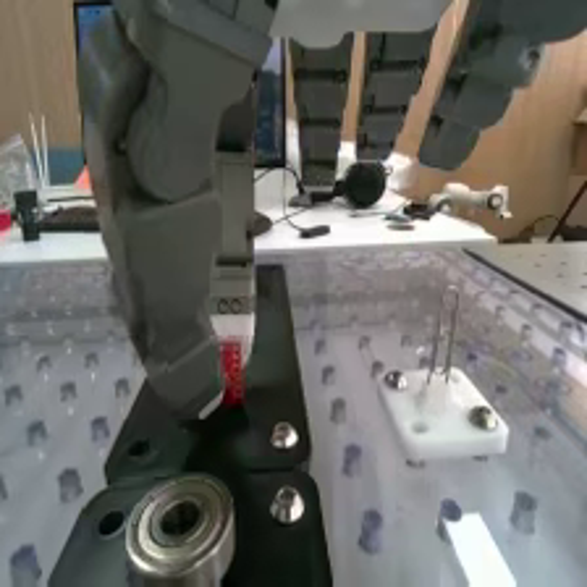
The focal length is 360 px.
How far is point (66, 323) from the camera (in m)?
0.23
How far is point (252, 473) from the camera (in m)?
0.11
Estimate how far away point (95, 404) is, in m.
0.16
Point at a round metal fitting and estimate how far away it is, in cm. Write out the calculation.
Position in the image: (174, 535)
Endpoints: (127, 530), (234, 530)
Span in pixels = 234 - 127 = 107 px
Physical span ≈ 2.3 cm
Depth = focal length * physical span / span in pixels = 360 * 2.3 / 107 = 7.7 cm
